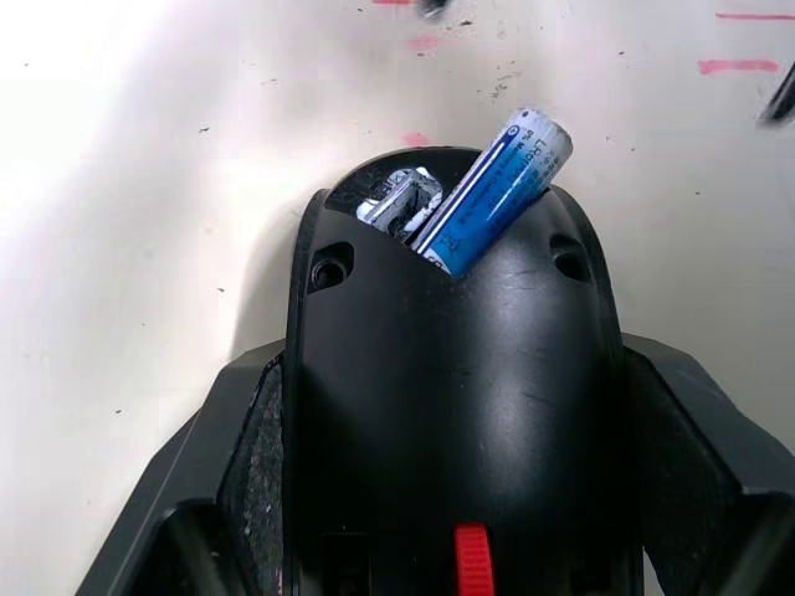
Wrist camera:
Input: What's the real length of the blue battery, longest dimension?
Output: 1.3 inches
